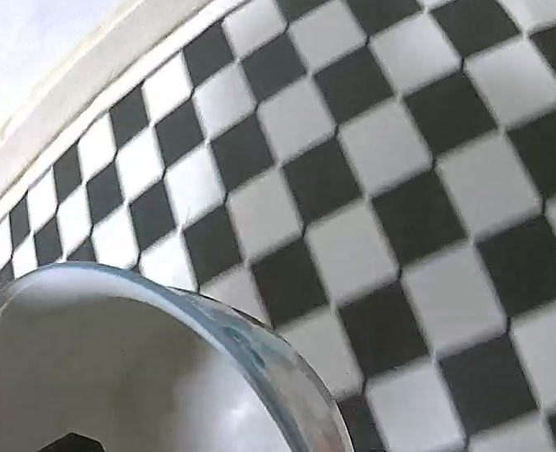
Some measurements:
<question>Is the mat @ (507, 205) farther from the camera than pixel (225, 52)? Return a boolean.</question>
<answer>false</answer>
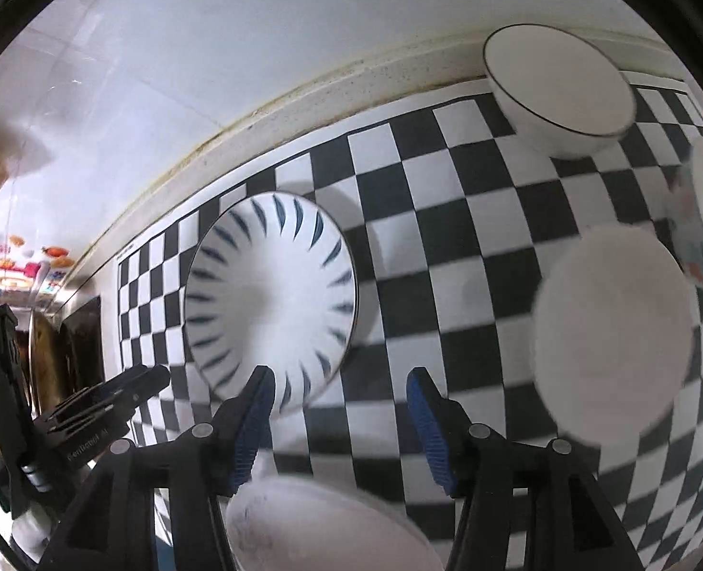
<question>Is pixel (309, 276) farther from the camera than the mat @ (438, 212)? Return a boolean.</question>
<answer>true</answer>
